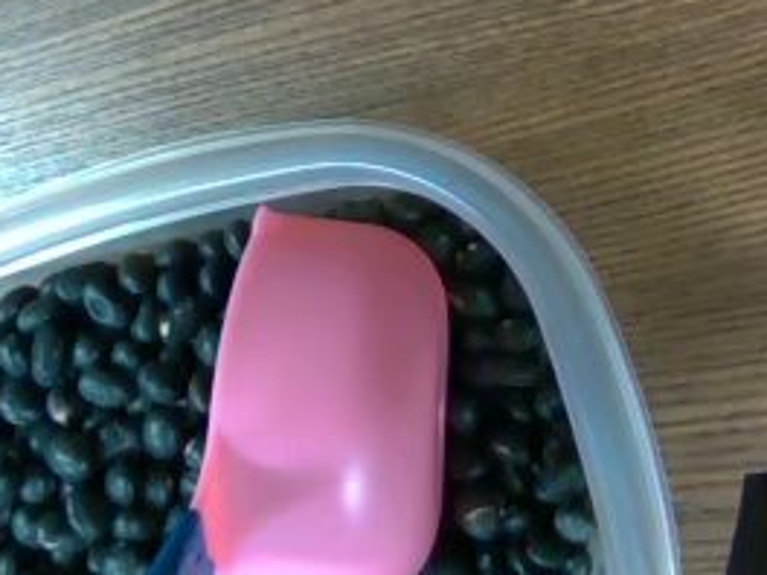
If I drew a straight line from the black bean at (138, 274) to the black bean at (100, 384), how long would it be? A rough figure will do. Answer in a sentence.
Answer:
That's roughly 24 mm.
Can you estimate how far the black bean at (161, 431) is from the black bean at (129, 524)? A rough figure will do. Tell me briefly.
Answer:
Estimated: 20 mm.
